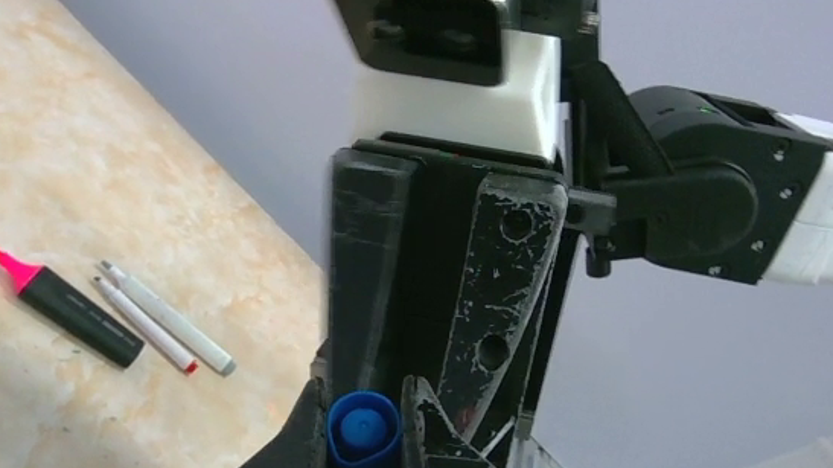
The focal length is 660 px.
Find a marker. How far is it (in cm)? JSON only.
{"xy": [44, 291], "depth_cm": 37.1}
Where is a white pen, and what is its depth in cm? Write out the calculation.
Location: (178, 326)
Endpoints: (100, 261), (233, 371)
Size in pixels = √((233 - 100)² + (371 - 261)²) = 173 px
Actual size ≈ 11.4 cm
Depth = focal length × actual size / size in pixels = 660 × 11.4 / 173 = 43.5 cm
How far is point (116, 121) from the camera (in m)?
0.56
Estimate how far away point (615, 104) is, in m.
0.23
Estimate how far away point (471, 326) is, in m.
0.17
